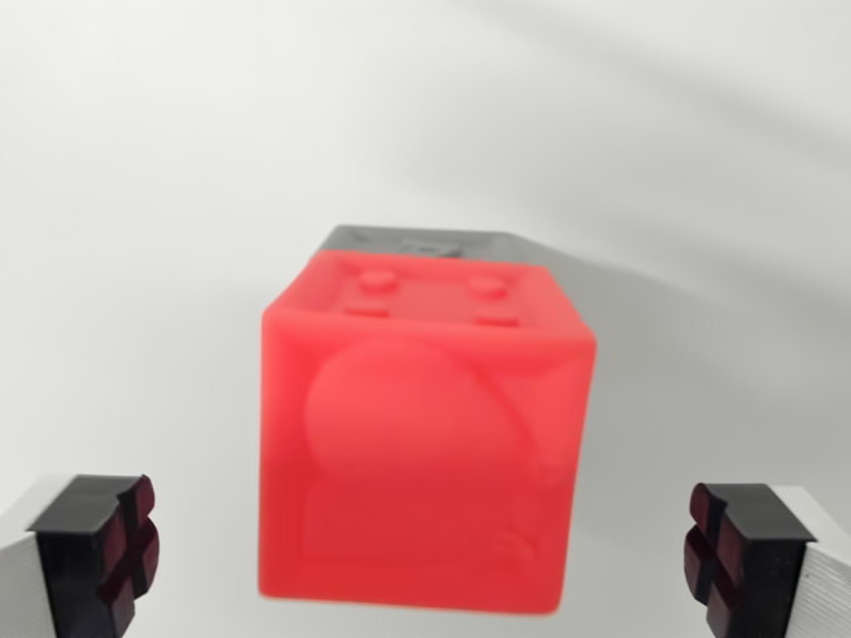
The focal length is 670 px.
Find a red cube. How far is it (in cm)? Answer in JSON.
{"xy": [427, 382], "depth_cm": 10.8}
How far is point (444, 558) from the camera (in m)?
0.115
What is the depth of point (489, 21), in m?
0.192
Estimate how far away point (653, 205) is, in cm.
20.6
